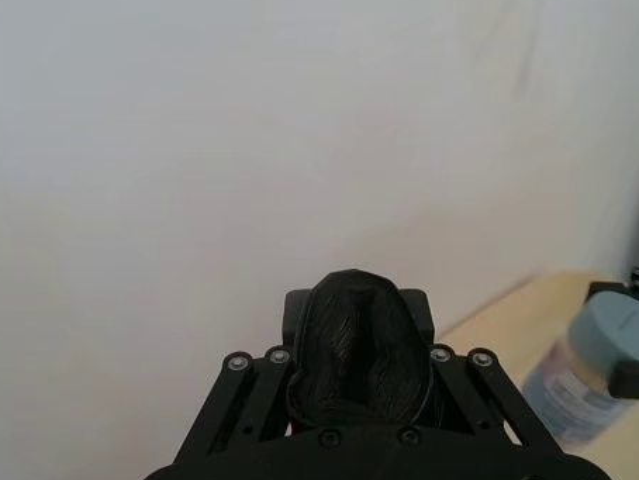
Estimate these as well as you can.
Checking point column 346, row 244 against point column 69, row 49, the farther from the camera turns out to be point column 346, row 244.
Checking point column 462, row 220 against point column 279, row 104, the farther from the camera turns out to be point column 462, row 220.
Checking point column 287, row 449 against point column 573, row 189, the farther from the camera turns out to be point column 573, row 189.
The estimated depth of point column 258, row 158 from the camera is three hundred forty-one millimetres.
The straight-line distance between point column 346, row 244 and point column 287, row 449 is three hundred seventeen millimetres.
